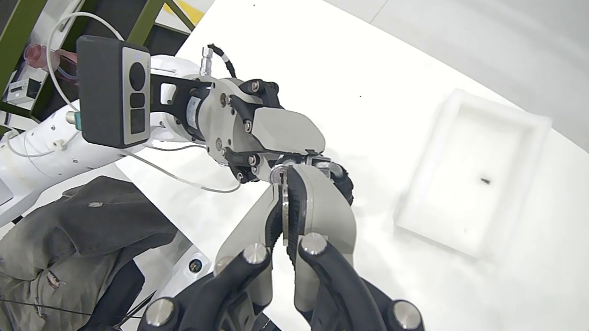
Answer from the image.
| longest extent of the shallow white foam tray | 0.258 m |
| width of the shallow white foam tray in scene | 0.172 m |
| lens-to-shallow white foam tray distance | 0.419 m |
